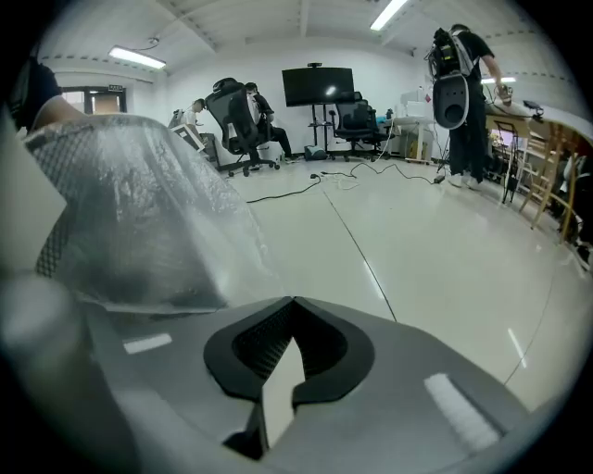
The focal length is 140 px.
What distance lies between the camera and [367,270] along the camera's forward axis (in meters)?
0.266

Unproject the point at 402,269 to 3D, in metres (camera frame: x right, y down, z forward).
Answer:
(0.225, 0.077, 0.250)

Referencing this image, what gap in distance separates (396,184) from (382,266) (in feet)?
2.470

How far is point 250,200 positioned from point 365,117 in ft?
7.642

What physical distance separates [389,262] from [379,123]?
3.250 m

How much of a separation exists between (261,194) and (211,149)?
2.797 m

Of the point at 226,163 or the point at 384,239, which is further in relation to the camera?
the point at 226,163

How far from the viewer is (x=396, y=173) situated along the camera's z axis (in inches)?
40.83

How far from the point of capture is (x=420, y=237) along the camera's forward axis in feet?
1.060

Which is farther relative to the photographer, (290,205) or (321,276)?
(290,205)

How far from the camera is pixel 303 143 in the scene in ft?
8.404

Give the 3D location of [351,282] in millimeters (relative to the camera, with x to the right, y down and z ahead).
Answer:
(105, 94, 248)

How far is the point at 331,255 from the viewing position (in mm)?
318

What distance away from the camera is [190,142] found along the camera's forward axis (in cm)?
19.2

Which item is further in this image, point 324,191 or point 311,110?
point 311,110

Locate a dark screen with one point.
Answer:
[318, 86]

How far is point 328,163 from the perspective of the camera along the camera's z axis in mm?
1722

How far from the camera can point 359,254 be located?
310 mm
